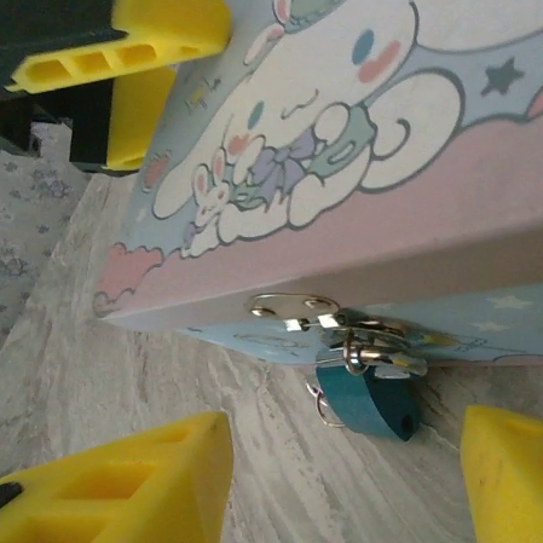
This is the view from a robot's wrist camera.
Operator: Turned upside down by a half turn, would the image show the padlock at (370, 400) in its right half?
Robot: no
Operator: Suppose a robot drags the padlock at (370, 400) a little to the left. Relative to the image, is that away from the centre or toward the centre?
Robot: toward the centre
